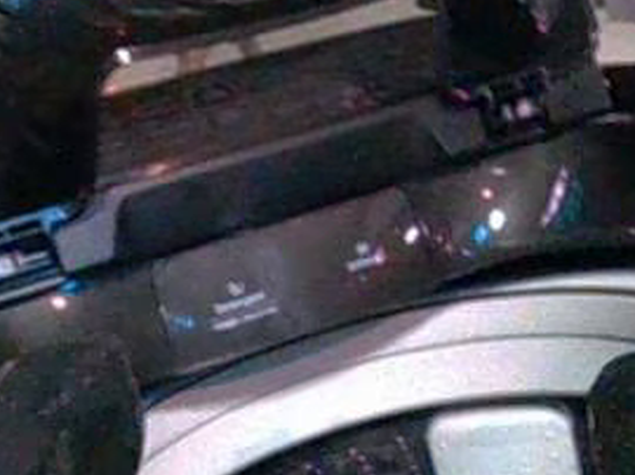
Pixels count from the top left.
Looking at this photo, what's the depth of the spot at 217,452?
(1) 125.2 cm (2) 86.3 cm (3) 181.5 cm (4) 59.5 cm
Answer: 4
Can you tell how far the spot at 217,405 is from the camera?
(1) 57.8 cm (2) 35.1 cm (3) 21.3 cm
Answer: 1
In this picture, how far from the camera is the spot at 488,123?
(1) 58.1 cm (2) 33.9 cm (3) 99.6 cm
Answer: 1
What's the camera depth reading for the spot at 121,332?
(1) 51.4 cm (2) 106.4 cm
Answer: 1
